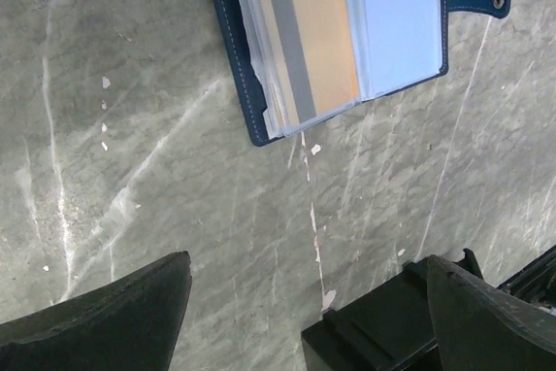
**Camera view: the wallet at [338, 40] left or right of the gripper?**
right

**Is the wallet at [338, 40] still farther away than 89 mm along the line the tool tip is pointing? (yes/no)**
yes

